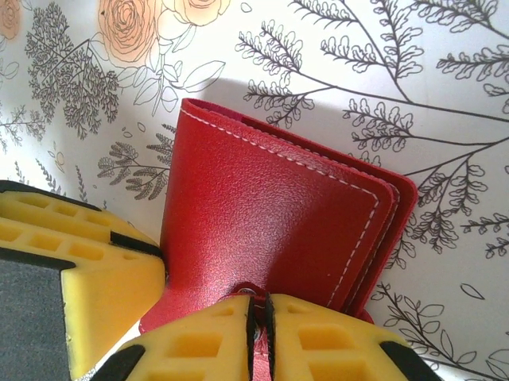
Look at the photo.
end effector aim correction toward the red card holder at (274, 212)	0.4 cm right, then 2.9 cm up.
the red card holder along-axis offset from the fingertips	0.7 cm.
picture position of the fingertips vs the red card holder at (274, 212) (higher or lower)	Lower.
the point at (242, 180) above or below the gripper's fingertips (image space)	Above.
